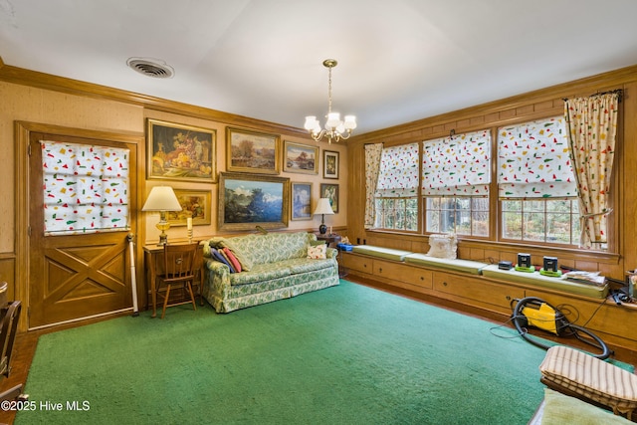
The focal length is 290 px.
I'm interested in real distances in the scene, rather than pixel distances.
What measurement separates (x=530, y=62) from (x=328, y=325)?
11.5 feet

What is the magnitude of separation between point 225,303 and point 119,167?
7.16ft

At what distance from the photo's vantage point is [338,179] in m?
6.30

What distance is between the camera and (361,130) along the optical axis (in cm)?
574

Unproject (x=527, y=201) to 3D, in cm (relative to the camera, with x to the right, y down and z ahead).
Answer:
(286, -15, 399)

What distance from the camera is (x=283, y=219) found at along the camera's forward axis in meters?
5.35

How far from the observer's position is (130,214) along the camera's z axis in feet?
12.5

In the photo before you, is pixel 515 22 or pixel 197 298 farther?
pixel 197 298

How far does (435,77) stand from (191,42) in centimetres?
255

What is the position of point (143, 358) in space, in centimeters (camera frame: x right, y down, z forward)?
(-156, 131, 260)

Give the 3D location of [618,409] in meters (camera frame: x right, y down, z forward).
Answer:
(1.55, 1.01, 1.50)

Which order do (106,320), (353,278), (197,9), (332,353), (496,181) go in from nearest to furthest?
(197,9) < (332,353) < (106,320) < (496,181) < (353,278)

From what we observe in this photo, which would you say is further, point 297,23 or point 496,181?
point 496,181

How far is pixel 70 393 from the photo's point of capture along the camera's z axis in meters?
2.13

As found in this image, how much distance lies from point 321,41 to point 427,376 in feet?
9.70

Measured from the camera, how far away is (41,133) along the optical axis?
128 inches

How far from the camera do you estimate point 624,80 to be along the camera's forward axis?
314 cm

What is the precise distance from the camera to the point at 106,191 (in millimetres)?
3617

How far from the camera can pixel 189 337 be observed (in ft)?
9.86

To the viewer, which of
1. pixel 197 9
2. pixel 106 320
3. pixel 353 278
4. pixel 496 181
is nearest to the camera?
pixel 197 9

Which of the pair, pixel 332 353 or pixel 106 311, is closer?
pixel 332 353

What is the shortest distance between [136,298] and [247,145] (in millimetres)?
2742

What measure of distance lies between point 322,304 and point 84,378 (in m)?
2.56
